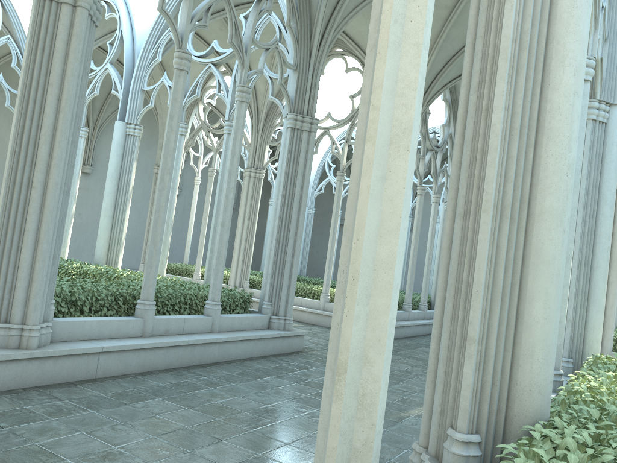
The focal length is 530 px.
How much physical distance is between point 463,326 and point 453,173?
0.92 meters

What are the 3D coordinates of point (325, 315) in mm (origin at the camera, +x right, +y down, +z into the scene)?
(422, 2140, 13607)

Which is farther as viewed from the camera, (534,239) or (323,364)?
(323,364)

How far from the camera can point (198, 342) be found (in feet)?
23.3

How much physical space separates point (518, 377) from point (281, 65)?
23.8 feet

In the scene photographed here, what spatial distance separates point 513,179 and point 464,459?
4.73 ft

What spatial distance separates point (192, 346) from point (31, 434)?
309cm

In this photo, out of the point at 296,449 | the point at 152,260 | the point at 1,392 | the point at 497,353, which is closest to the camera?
the point at 497,353

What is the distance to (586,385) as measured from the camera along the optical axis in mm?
4119

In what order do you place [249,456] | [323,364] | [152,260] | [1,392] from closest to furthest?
1. [249,456]
2. [1,392]
3. [152,260]
4. [323,364]

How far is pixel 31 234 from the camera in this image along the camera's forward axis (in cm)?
526

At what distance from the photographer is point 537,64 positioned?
2.89 metres

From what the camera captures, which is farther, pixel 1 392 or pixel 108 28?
pixel 108 28

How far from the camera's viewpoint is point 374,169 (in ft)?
5.11

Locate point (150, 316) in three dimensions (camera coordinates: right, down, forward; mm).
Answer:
(-2000, 1078, 6757)

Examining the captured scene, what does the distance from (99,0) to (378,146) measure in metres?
5.36

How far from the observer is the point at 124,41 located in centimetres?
1206

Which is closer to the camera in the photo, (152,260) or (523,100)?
(523,100)

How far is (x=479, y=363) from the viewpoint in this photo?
2.73m

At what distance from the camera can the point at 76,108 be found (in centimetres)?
557

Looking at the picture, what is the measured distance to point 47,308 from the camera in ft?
18.4

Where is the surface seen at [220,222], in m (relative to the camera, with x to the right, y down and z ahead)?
(-1.30, -0.14, 7.92)

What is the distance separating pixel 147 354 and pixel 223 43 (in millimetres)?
11014
